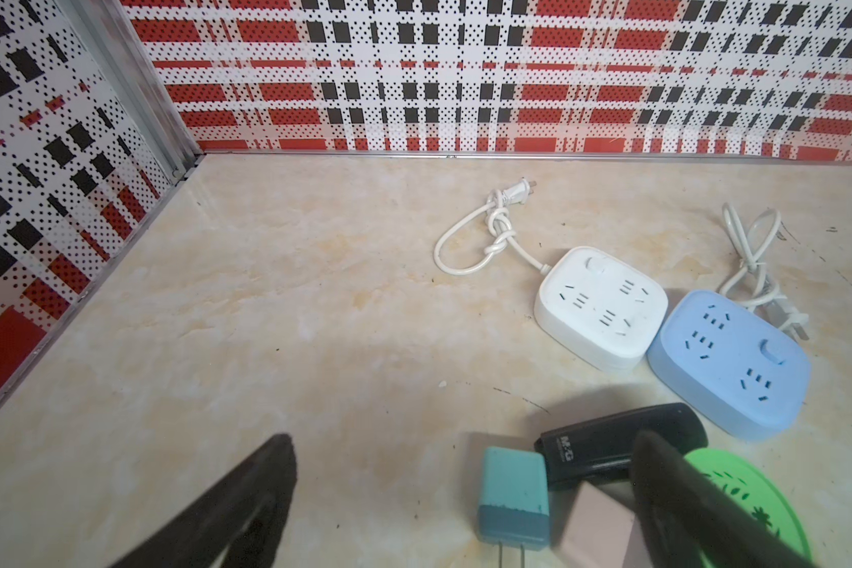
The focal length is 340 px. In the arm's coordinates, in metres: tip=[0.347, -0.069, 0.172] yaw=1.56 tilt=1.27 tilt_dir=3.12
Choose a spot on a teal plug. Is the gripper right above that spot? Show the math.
Teal plug: pixel (514, 503)
Spot straight below the gripper: (450, 557)
Offset right in the picture ~ 0.037 m
Offset up in the picture ~ 0.019 m
Picture right, in the arm's axes = (cos(yaw), sin(yaw)) = (cos(1.56), sin(1.56)) = (0.011, 1.000)
Picture up, in the arm's axes = (-sin(yaw), cos(yaw)) = (-1.000, 0.011)
Move = offset right * picture right + offset up * picture up = 0.037 * (0.011, 1.000) + 0.019 * (-1.000, 0.011) = (-0.019, 0.037) m
Goal = tip + move = (0.347, -0.069) + (-0.019, 0.037) = (0.328, -0.032) m
Length of the move = sqrt((-0.019)**2 + 0.037**2) = 0.042 m
Lined up (within 0.02 m)? 0.042 >= 0.02, so no
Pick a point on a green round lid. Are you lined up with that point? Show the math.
Green round lid: pixel (731, 473)
Spot straight below the gripper: (450, 557)
Offset right in the picture ~ 0.161 m
Offset up in the picture ~ 0.027 m
Picture right, in the arm's axes = (cos(yaw), sin(yaw)) = (cos(1.56), sin(1.56)) = (0.011, 1.000)
Picture up, in the arm's axes = (-sin(yaw), cos(yaw)) = (-1.000, 0.011)
Move = offset right * picture right + offset up * picture up = 0.161 * (0.011, 1.000) + 0.027 * (-1.000, 0.011) = (-0.025, 0.161) m
Goal = tip + move = (0.347, -0.069) + (-0.025, 0.161) = (0.322, 0.092) m
Length of the move = sqrt((-0.025)**2 + 0.161**2) = 0.163 m
Lined up (within 0.02 m)? 0.163 >= 0.02, so no
